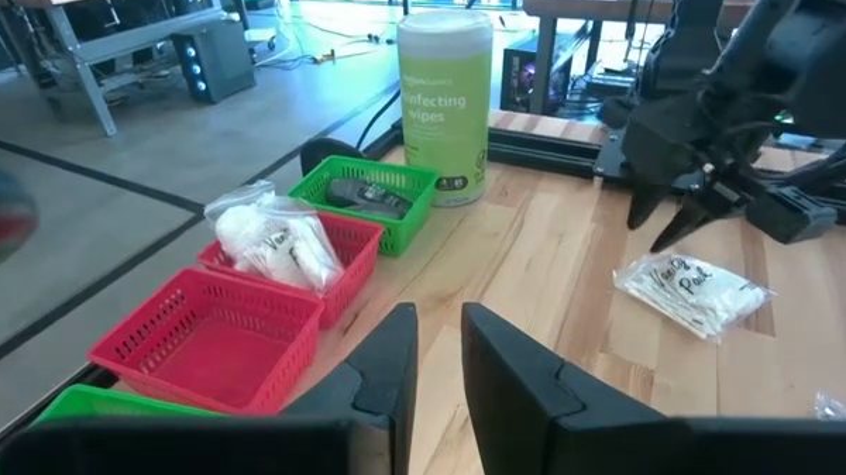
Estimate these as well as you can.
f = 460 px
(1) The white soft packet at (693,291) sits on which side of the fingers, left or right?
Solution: Right
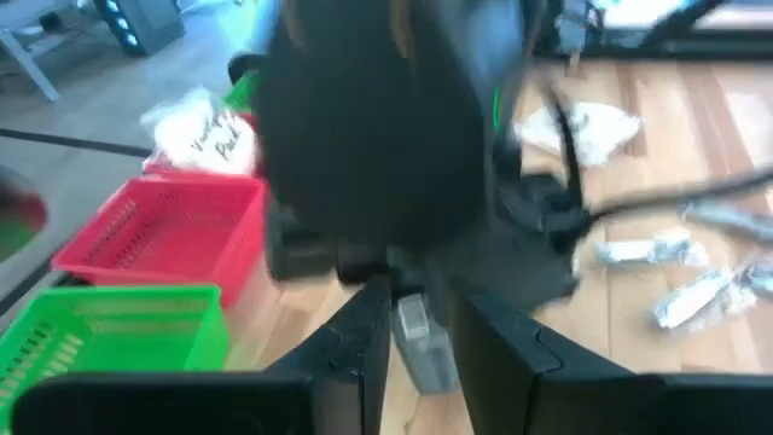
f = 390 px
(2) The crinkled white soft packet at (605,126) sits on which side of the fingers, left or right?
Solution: Right
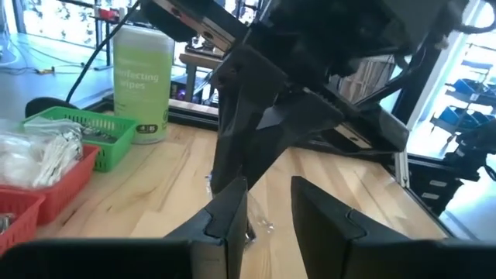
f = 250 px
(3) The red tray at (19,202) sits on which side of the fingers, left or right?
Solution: Left
